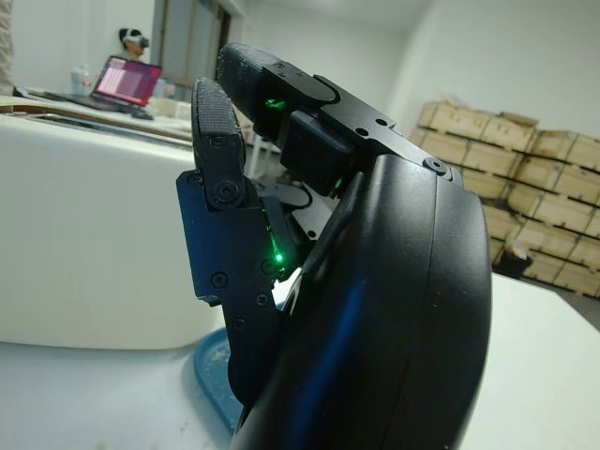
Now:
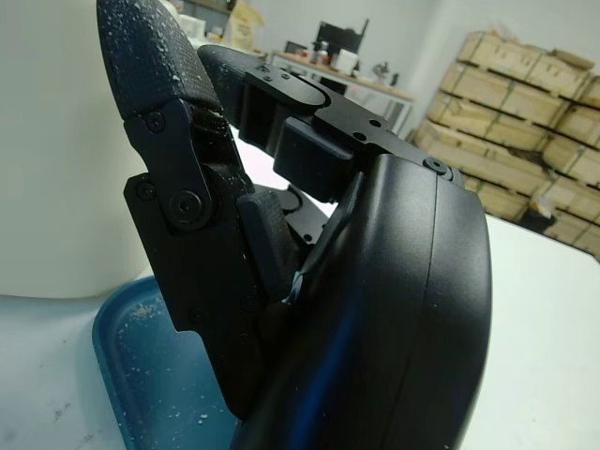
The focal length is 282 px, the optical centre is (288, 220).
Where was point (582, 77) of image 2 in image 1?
[530, 132]
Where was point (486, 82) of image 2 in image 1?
[446, 143]
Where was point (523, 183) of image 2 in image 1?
[495, 228]
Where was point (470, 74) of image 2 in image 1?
[431, 137]
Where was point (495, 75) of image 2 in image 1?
[453, 136]
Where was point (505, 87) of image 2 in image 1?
[464, 146]
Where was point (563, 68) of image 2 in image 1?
[512, 127]
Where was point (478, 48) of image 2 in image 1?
[435, 115]
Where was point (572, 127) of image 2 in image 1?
[529, 175]
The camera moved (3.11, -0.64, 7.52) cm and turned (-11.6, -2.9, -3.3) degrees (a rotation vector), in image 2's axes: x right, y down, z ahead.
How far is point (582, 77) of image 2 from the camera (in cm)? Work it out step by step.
In image 1: (530, 132)
Lens distortion: too large to triangulate
Estimated depth ≈ 242.5 cm
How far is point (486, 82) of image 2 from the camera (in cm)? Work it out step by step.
In image 1: (446, 143)
Lens distortion: small
With the camera's turn undone = (446, 143) rotated by (11.6, 2.9, 3.3) degrees = (485, 84)
Shift in y = 84 - 82 = 2 px, too small to triangulate
Estimated depth ≈ 270.4 cm
